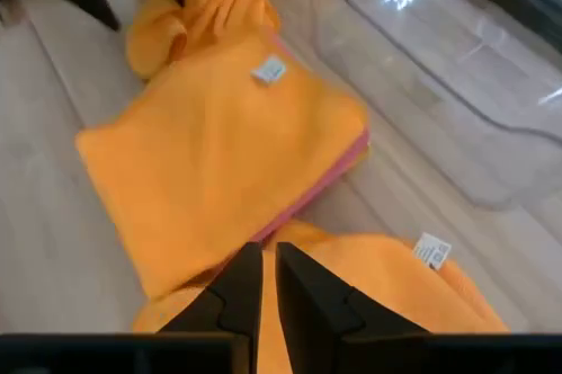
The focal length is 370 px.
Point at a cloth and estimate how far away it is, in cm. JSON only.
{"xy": [437, 297], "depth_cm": 22.4}
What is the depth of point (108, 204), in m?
0.276
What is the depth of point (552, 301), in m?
0.254
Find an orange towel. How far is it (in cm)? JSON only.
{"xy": [224, 147], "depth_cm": 27.6}
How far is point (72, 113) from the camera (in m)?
0.360
